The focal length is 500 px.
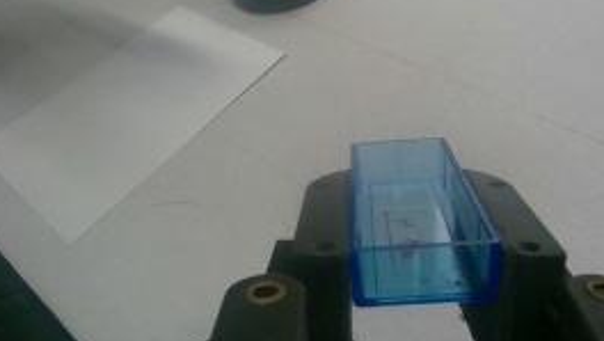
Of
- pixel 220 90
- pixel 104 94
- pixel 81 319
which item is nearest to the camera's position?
pixel 81 319

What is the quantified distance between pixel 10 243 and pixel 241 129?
0.12 meters

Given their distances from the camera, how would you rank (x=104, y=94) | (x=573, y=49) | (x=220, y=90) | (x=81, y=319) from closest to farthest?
(x=81, y=319) → (x=573, y=49) → (x=220, y=90) → (x=104, y=94)

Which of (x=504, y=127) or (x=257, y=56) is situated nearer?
(x=504, y=127)

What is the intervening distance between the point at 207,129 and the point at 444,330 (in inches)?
6.19

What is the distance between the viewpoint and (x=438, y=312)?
7.00 inches

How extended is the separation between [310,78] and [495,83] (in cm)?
9.7

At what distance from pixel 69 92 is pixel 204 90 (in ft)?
0.29

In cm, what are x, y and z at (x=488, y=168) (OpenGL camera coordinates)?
(8.2, 0.1, -21.0)

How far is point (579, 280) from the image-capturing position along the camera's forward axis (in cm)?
6.8

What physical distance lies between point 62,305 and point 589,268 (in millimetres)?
213

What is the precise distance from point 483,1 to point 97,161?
22.9 centimetres

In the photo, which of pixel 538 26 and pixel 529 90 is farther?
pixel 538 26

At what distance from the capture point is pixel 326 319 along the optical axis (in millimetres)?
76

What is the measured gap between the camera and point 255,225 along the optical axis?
0.728ft

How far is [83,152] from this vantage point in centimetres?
27.7

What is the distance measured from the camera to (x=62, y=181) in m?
0.27

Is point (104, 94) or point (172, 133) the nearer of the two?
point (172, 133)

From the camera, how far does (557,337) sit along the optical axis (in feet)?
0.23

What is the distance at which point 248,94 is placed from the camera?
0.28m

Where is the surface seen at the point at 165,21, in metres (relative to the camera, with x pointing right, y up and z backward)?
(-0.086, 0.096, -0.335)

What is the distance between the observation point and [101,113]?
294 millimetres

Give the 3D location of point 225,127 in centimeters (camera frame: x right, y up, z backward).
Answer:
(-3.8, 2.2, -26.3)
